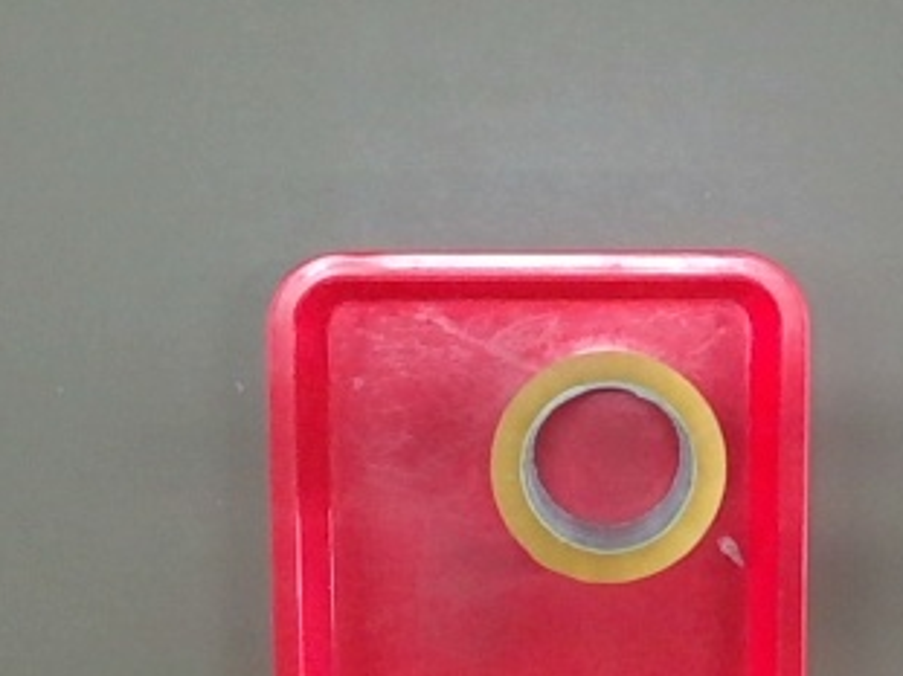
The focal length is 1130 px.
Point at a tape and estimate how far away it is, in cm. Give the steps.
Location: (593, 552)
Edges: (492, 467), (724, 467)
Apparent size = 724 − 492 = 232 px
Real size ≈ 11.0 cm
Distance = focal length × real size / apparent size = 1130 × 11.0 / 232 = 53.6 cm
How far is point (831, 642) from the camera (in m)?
0.595
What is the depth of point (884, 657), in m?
0.596
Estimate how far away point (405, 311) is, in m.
0.579
